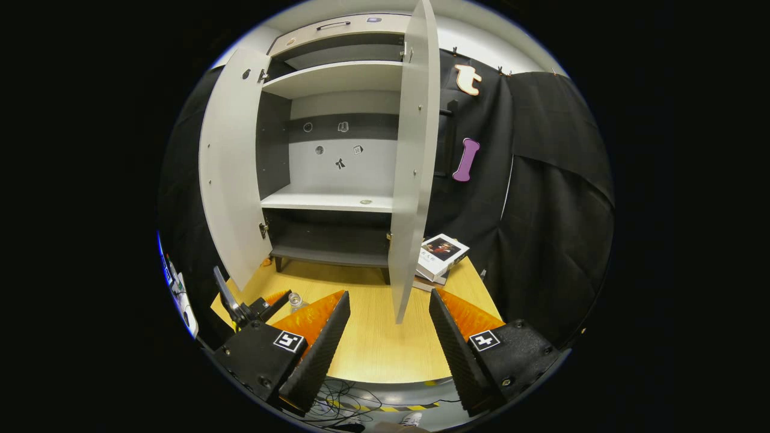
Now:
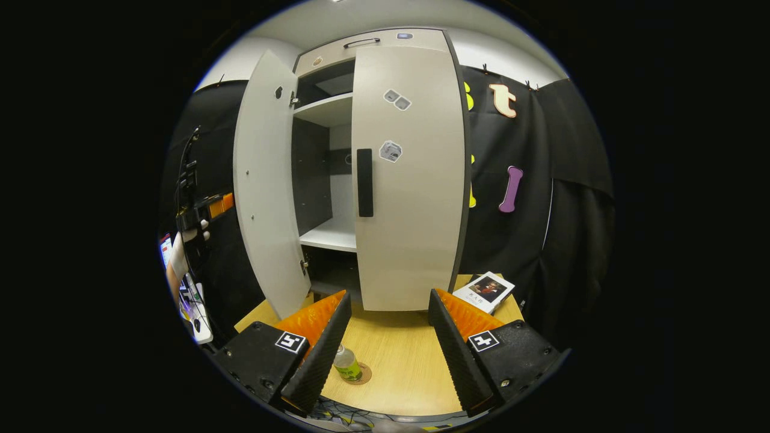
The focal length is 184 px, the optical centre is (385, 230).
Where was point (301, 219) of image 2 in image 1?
[262, 184]
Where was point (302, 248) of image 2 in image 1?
[262, 211]
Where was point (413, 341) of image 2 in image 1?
[371, 297]
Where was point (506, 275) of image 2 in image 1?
[462, 240]
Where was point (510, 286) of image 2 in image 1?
[464, 248]
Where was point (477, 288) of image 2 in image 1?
[430, 248]
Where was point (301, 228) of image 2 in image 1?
[262, 193]
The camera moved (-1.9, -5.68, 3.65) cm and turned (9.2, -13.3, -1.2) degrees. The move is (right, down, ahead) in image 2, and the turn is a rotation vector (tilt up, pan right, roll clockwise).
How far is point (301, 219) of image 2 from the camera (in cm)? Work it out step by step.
Match in image 1: (262, 184)
Lens distortion: too large to triangulate
Estimated depth ≈ 54.8 cm
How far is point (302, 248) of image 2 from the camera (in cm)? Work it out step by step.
Match in image 1: (262, 211)
Lens distortion: too large to triangulate
Estimated depth ≈ 55.5 cm
